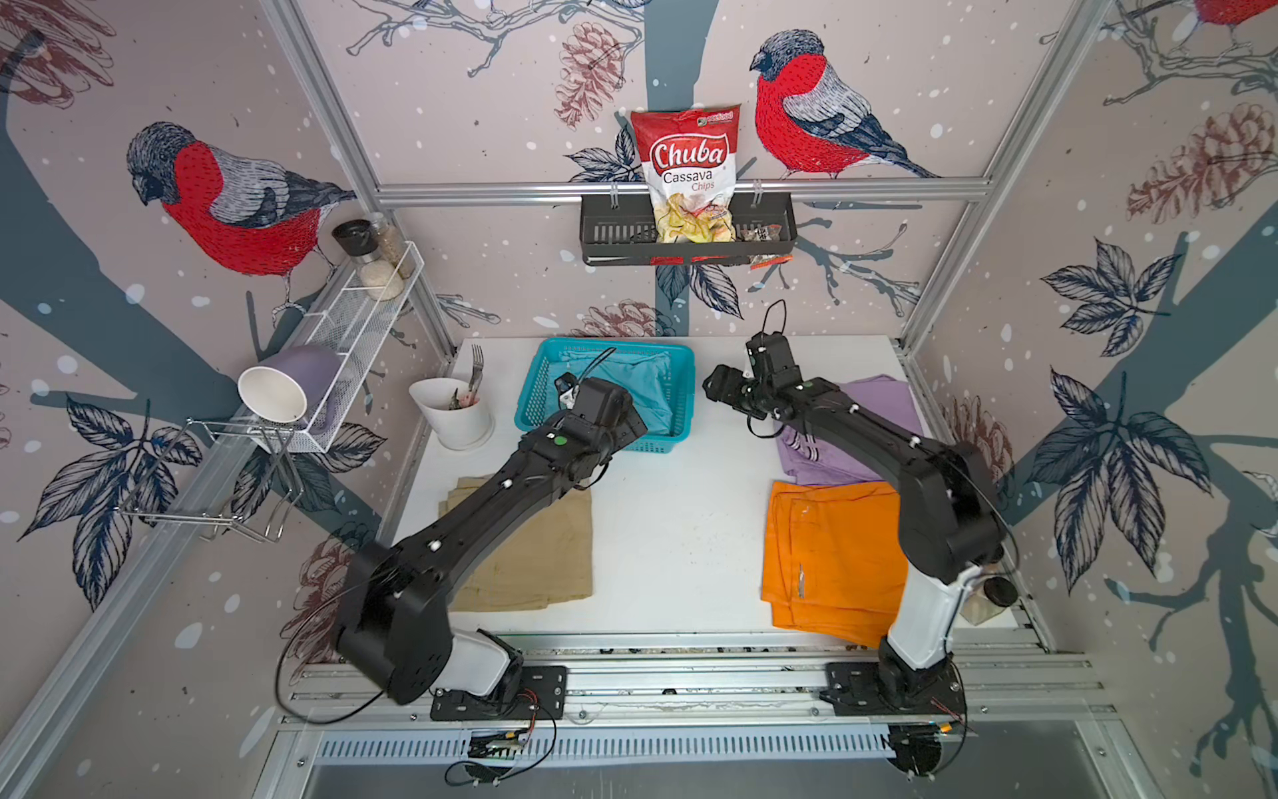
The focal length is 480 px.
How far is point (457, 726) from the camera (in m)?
0.725
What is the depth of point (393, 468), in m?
1.071
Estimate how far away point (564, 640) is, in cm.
95.1
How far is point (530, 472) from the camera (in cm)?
54.8
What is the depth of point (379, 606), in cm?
45.3
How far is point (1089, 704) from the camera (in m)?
0.733
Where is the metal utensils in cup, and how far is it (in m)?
(470, 397), 1.020 m
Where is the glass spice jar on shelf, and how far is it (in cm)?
(395, 245), 87.5 cm
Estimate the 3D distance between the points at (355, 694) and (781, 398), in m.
0.808
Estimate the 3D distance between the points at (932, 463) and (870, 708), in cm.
45.6
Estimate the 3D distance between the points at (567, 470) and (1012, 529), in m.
0.879
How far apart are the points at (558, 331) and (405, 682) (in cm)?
93.1
